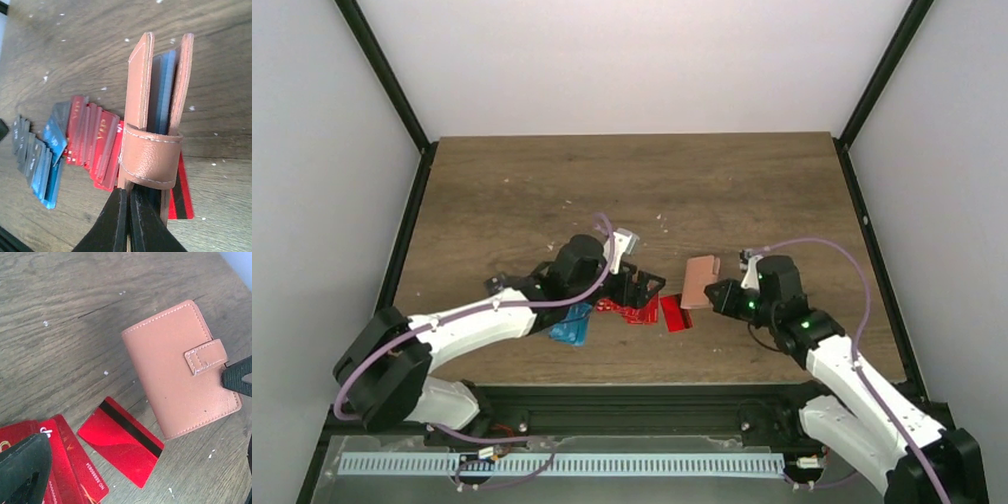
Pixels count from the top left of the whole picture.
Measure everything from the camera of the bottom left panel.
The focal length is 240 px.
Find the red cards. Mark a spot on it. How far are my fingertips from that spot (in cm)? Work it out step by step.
Where the fingertips would meet: at (149, 446), depth ≈ 9.5 cm
Red cards: at (149, 455), depth ≈ 25.3 cm
Forward = object depth - fingertip depth = 25.3 - 9.5 = 15.8 cm
Right of the fingertips ≈ 0.0 cm
Down from the fingertips ≈ 6.7 cm
Total distance = √(forward² + right² + down²) = √(15.8² + 0.0² + 6.7²) = 17.2 cm
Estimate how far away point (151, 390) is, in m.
0.204
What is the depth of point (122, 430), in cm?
25.0
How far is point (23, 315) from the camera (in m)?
0.254
